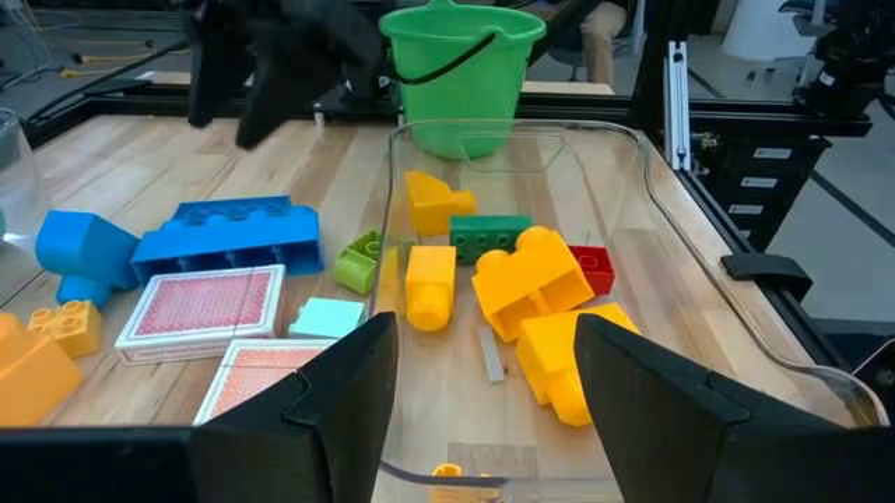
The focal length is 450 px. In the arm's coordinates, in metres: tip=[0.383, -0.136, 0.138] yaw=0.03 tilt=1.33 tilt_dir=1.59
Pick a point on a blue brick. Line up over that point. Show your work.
Blue brick: at (81, 249)
Going straight down, the gripper lands: below the image
Error right in the image: about -0.244 m
Error up in the image: about 0.159 m
Image right, in the arm's axes = (cos(yaw), sin(yaw)) = (cos(0.03), sin(0.03)) = (1.000, 0.030)
Image up, in the arm's axes = (-sin(yaw), cos(yaw)) = (-0.030, 1.000)
Move = error right * image right + error up * image up = -0.244 * (1.000, 0.030) + 0.159 * (-0.030, 1.000) = (-0.249, 0.152) m
Goal = tip + move = (0.383, -0.136) + (-0.249, 0.152) = (0.134, 0.016) m
Length of the move = sqrt((-0.249)^2 + 0.152^2) = 0.292 m
Lined up before the move (within 0.02 m)? 0.292 >= 0.02, so no
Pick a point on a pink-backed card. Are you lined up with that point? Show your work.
Pink-backed card: at (213, 306)
Going straight down, the gripper lands: below the image
Error right in the image: about -0.162 m
Error up in the image: about 0.144 m
Image right, in the arm's axes = (cos(yaw), sin(yaw)) = (cos(0.03), sin(0.03)) = (1.000, 0.030)
Image up, in the arm's axes = (-sin(yaw), cos(yaw)) = (-0.030, 1.000)
Move = error right * image right + error up * image up = -0.162 * (1.000, 0.030) + 0.144 * (-0.030, 1.000) = (-0.166, 0.139) m
Goal = tip + move = (0.383, -0.136) + (-0.166, 0.139) = (0.217, 0.003) m
Length of the move = sqrt((-0.166)^2 + 0.139^2) = 0.217 m
Lined up (within 0.02 m)? 0.217 >= 0.02, so no
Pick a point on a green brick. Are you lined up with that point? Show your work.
Green brick: at (483, 232)
Going straight down, the gripper lands: below the image
Error right in the image: about 0.015 m
Error up in the image: about 0.206 m
Image right, in the arm's axes = (cos(yaw), sin(yaw)) = (cos(0.03), sin(0.03)) = (1.000, 0.030)
Image up, in the arm's axes = (-sin(yaw), cos(yaw)) = (-0.030, 1.000)
Move = error right * image right + error up * image up = 0.015 * (1.000, 0.030) + 0.206 * (-0.030, 1.000) = (0.009, 0.206) m
Goal = tip + move = (0.383, -0.136) + (0.009, 0.206) = (0.392, 0.070) m
Length of the move = sqrt(0.009^2 + 0.206^2) = 0.206 m
Lined up (within 0.02 m)? 0.206 >= 0.02, so no
